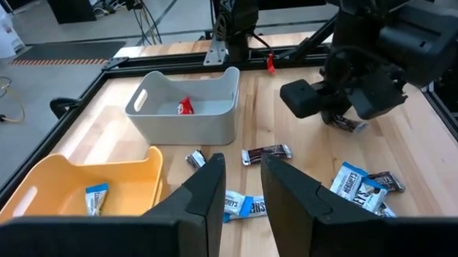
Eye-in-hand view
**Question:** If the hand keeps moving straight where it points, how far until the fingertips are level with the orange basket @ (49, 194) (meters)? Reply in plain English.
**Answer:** Along where the gripper points, the separation between its tips and the orange basket @ (49, 194) is 0.220 m.

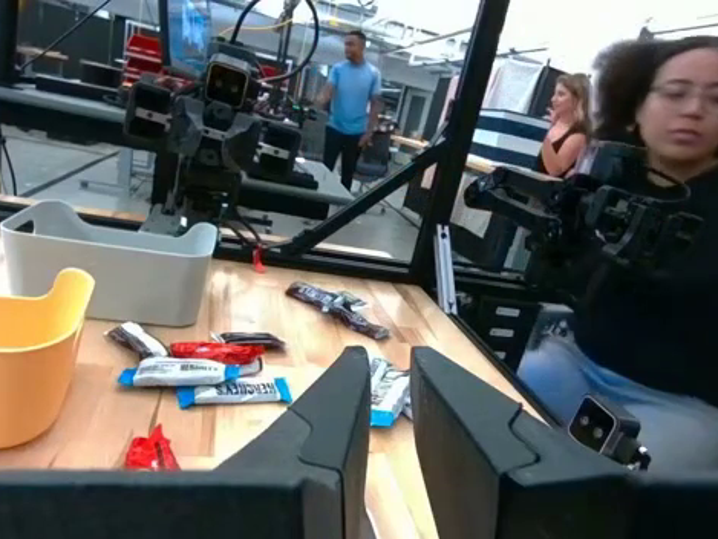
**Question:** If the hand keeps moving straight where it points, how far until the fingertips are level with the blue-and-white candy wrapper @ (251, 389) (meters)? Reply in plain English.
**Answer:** Along where the gripper points, the separation between its tips and the blue-and-white candy wrapper @ (251, 389) is 0.250 m.

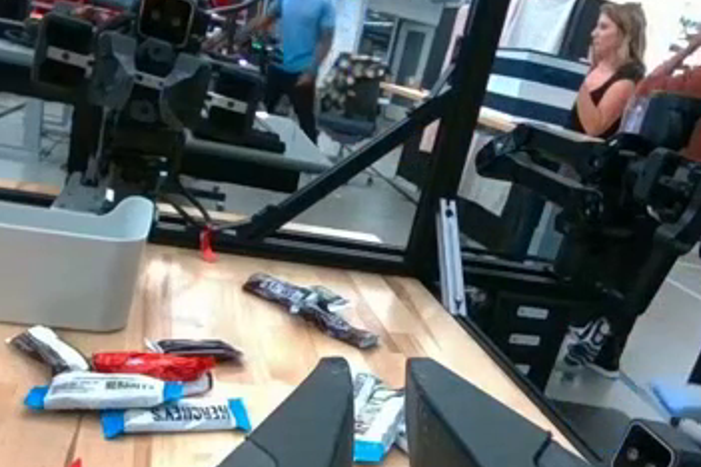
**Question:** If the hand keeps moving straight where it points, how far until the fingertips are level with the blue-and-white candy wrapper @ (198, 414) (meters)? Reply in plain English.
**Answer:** Along where the gripper points, the separation between its tips and the blue-and-white candy wrapper @ (198, 414) is 0.250 m.

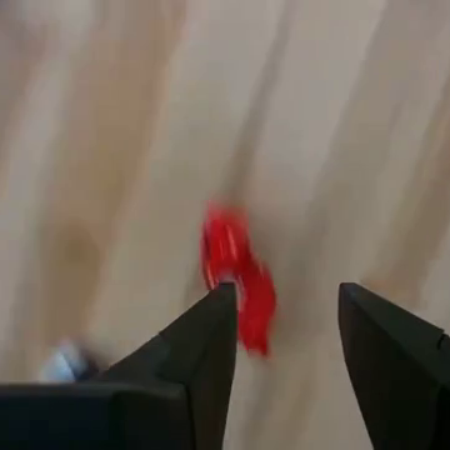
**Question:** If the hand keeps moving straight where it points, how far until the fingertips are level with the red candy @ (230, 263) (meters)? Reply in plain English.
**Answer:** Along where the gripper points, the separation between its tips and the red candy @ (230, 263) is 0.083 m.

